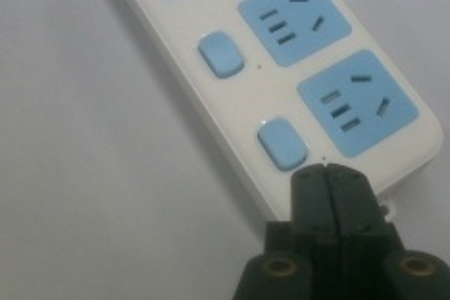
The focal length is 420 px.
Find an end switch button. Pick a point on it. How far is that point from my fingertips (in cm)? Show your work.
Where the fingertips would meet: pixel (320, 195), depth ≈ 11.2 cm
End switch button: pixel (283, 145), depth ≈ 14.7 cm
Forward = object depth - fingertip depth = 14.7 - 11.2 = 3.5 cm
Right of the fingertips ≈ -1.0 cm
Down from the fingertips ≈ -1.6 cm
Distance = sqrt(forward^2 + right^2 + down^2) = sqrt(3.5^2 + (-1.0)^2 + (-1.6)^2) = 4.0 cm
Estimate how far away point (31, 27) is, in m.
0.189
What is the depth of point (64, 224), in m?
0.162
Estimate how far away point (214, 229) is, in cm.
16.5
